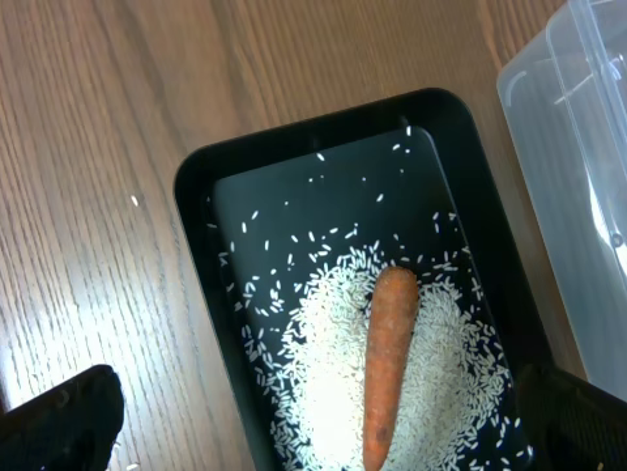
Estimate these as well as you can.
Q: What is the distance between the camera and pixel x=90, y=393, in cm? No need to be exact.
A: 8 cm
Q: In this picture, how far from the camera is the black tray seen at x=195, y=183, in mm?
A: 262 mm
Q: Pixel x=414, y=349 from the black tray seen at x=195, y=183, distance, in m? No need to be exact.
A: 0.18 m
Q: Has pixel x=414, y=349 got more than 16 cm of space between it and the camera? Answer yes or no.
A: yes
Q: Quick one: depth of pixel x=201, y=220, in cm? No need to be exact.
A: 27 cm
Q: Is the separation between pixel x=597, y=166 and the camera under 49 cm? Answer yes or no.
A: yes
